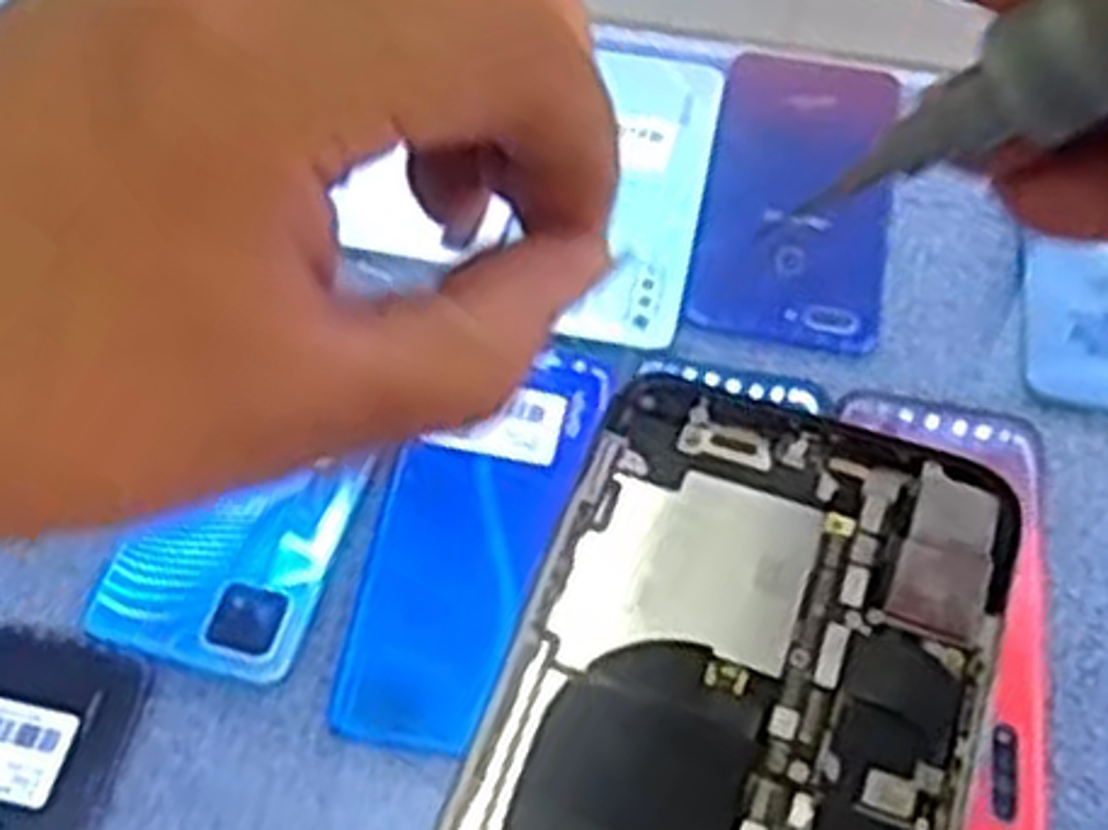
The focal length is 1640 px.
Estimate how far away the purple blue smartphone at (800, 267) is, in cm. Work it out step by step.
Opposite edges: (827, 63), (780, 345)
Actual span across the view ≈ 11.7 cm
Span in pixels = sqrt((827 - 780)^2 + (345 - 63)^2) = 286 px
Distance from the camera = focal length * actual span / span in pixels = 1640 * 11.7 / 286 = 67.1 cm
